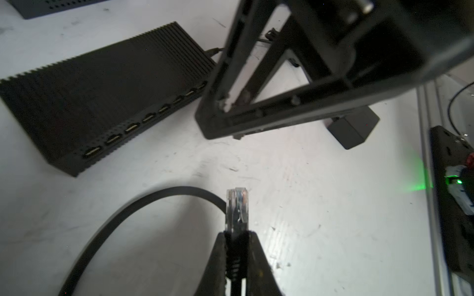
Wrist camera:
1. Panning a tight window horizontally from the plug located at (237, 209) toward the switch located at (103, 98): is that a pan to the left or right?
left
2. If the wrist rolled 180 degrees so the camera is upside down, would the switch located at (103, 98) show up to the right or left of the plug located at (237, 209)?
right
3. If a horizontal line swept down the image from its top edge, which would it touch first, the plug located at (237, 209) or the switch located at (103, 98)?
the switch
